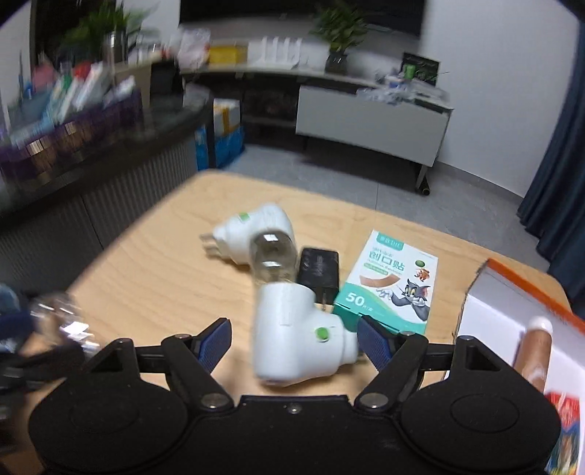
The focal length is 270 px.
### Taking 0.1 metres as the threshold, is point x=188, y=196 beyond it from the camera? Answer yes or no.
Yes

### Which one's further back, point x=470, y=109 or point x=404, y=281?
point x=470, y=109

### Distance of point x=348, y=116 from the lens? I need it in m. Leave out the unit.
0.975

